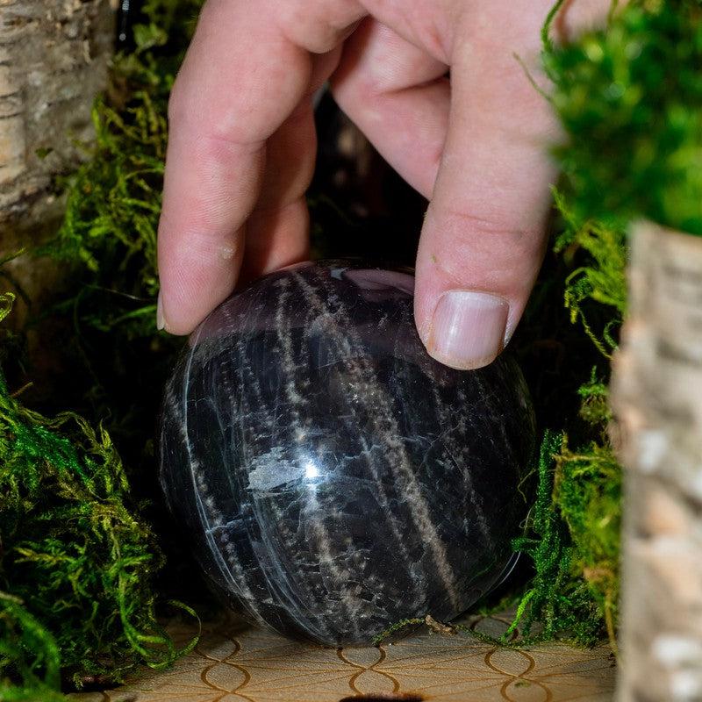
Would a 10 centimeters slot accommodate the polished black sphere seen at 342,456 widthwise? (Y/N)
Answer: Y
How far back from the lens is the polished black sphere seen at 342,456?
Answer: 25.6 centimeters
